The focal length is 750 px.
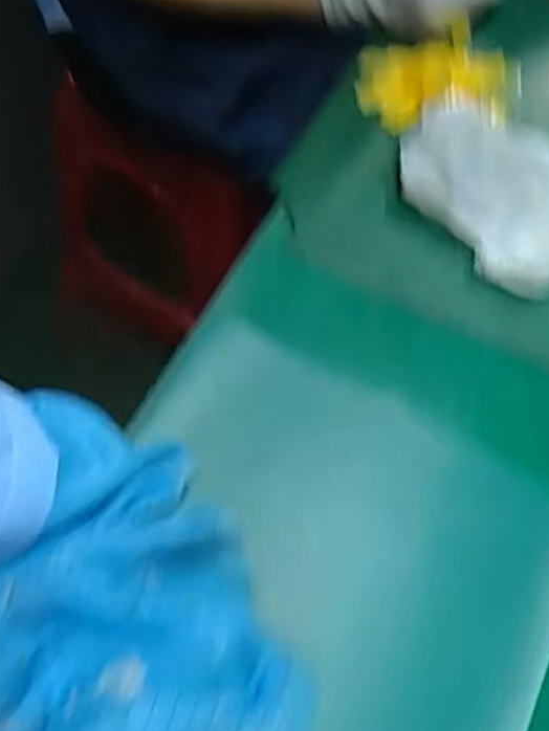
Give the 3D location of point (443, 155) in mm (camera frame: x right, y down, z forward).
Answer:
(105, -131, 458)

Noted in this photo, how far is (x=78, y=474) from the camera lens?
283 millimetres

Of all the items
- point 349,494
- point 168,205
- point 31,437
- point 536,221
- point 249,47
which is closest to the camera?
point 31,437

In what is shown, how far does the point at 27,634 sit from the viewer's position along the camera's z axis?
9.51 inches

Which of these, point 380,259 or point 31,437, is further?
point 380,259

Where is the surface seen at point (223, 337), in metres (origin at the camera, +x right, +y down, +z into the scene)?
(-0.028, -0.016, 0.418)

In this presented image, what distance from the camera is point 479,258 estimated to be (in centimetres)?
45.0

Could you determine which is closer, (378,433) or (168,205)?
(378,433)

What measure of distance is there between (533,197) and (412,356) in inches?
5.16

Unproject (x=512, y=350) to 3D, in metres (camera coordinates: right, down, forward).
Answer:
(0.137, -0.009, 0.431)

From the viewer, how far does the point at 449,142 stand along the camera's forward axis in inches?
18.06

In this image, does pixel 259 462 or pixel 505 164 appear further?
pixel 505 164

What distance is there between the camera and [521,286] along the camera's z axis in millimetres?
448

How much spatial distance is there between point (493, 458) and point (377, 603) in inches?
3.94

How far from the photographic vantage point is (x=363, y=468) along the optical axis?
415 mm

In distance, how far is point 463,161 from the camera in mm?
455

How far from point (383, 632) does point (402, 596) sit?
0.066ft

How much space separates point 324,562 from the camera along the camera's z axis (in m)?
0.40

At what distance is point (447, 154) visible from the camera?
45.8cm

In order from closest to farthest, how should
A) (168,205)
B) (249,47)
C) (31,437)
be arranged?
(31,437) < (249,47) < (168,205)

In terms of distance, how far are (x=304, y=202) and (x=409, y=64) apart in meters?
0.14

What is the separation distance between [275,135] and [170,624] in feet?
1.71

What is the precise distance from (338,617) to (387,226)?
8.90 inches
